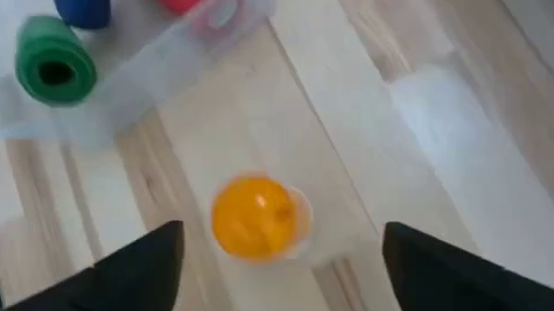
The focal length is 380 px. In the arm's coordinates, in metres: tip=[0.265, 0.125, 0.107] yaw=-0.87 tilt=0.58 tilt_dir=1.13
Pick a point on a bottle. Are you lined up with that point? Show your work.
Bottle: pixel (254, 217)
Going straight down, the gripper lands at: (320, 236)
Error right in the image ≈ -0.019 m
Error up in the image ≈ 0.007 m
Image right, in the arm's axes = (cos(yaw), sin(yaw)) = (cos(-0.87), sin(-0.87)) = (0.645, -0.764)
Image up, in the arm's axes = (-sin(yaw), cos(yaw)) = (0.764, 0.645)
Move = error right × image right + error up × image up = -0.019 × (0.645, -0.764) + 0.007 × (0.764, 0.645) = (-0.007, 0.019) m
Target = tip + move = (0.265, 0.125) + (-0.007, 0.019) = (0.258, 0.144) m
Length of the move = √((-0.007)² + 0.019²) = 0.02025 m
Lined up (within 0.02 m)? 0.02025 ≥ 0.02, so no
